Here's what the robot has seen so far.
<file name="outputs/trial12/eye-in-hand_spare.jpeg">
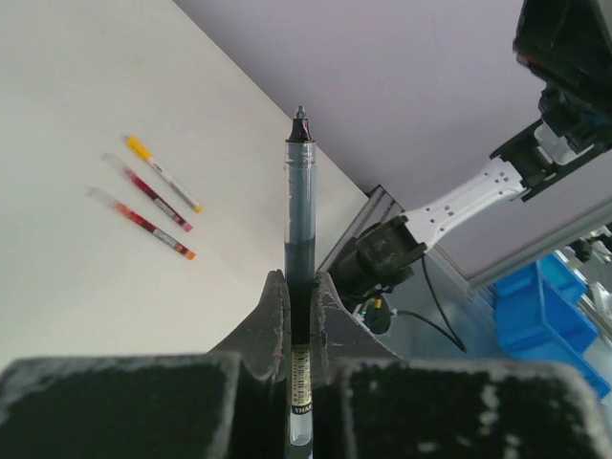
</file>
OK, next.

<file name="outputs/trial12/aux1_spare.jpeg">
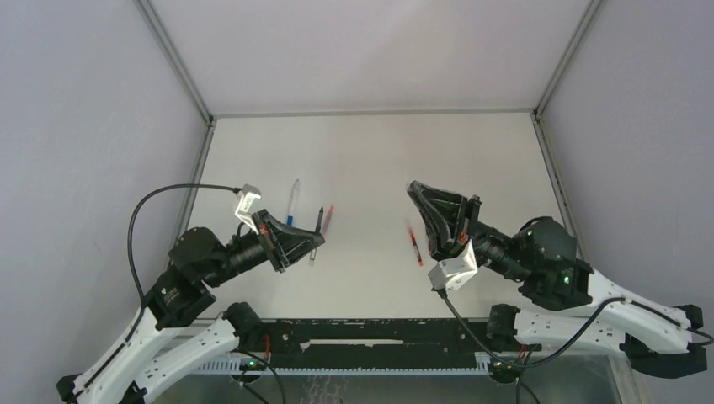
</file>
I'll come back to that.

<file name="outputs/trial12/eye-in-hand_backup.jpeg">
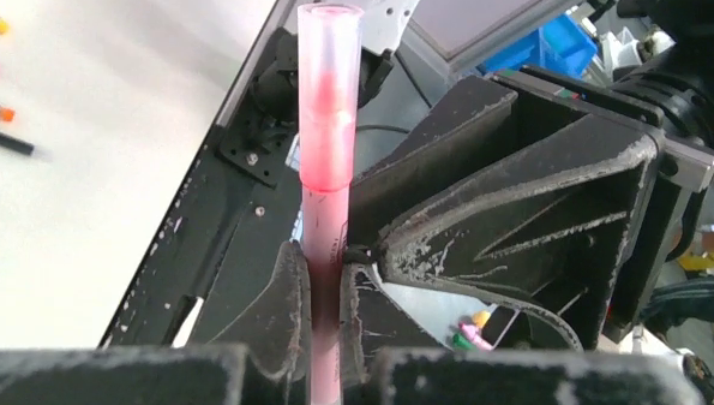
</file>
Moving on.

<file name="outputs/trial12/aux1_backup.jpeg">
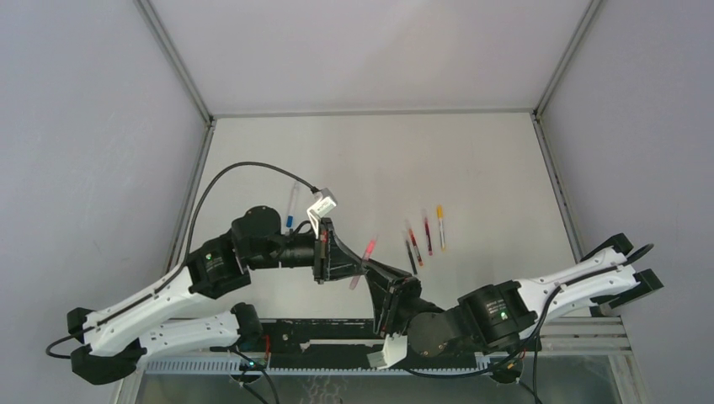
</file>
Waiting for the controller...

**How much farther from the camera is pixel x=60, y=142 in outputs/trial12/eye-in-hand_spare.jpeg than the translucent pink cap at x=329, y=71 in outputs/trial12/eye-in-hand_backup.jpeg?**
40.9 cm

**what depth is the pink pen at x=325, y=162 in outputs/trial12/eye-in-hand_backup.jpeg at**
11.0 cm

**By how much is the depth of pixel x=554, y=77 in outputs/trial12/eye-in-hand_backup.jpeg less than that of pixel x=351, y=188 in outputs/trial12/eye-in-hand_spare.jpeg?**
66.6 cm

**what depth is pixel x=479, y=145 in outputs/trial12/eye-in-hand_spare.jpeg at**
77.3 cm

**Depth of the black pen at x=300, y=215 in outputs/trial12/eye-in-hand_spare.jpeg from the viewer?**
12.1 cm

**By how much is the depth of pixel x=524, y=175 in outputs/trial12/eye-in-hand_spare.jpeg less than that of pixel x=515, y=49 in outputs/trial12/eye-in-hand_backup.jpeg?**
27.6 cm

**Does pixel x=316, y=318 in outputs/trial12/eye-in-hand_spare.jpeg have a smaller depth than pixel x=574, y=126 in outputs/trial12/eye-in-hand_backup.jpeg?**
yes

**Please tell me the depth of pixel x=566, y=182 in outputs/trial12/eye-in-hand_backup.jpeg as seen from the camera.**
13.5 cm

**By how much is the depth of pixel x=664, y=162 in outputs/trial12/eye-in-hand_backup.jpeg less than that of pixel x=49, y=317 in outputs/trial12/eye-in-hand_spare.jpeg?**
24.7 cm

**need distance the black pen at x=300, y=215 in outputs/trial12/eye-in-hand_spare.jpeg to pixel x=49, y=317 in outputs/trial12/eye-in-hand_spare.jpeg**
38.2 cm

